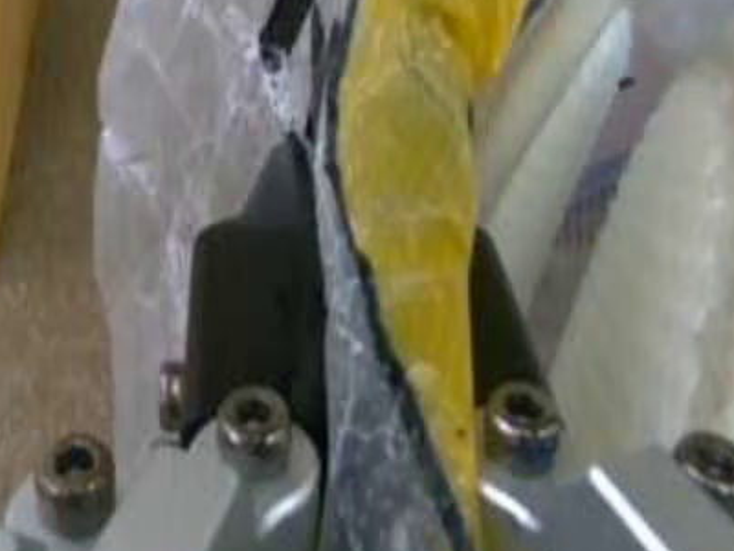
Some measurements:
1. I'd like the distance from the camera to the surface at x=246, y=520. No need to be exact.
Looks like 90 mm.
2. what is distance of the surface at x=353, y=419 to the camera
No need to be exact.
It's about 101 mm away.
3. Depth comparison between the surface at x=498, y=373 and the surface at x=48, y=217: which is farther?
The surface at x=48, y=217, I'd say.
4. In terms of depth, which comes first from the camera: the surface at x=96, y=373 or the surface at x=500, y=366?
The surface at x=500, y=366, by the look of it.
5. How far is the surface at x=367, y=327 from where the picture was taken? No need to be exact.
The depth is 104 mm.
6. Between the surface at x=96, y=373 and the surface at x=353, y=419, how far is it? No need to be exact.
approx 404 mm
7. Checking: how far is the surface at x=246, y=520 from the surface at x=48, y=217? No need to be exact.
Somewhere around 456 mm.
